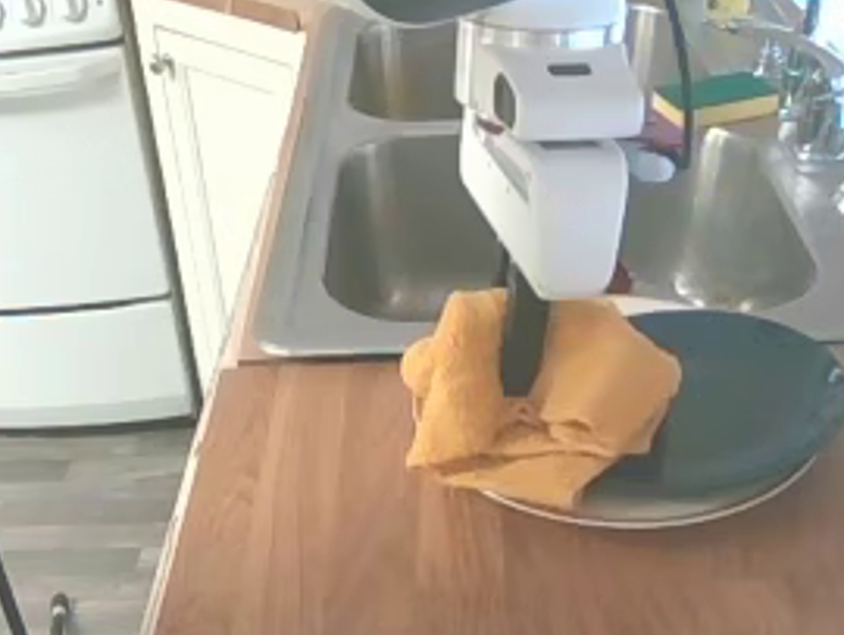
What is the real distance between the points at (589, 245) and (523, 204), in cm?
5.2
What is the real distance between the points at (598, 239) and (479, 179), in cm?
14.9
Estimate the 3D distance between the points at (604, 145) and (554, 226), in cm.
4.8
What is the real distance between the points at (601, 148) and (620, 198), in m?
0.03
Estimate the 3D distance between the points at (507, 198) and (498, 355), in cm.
11.1
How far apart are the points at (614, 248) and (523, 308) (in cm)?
10.5
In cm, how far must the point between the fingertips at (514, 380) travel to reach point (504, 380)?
1.5
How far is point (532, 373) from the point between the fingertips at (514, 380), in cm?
1.7
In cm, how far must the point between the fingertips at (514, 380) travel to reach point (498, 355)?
1.9
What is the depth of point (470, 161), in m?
0.76
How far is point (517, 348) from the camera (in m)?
0.72
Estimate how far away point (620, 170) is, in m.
0.60
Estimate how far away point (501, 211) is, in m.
0.69
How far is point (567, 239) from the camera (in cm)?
60.1
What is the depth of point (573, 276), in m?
0.61
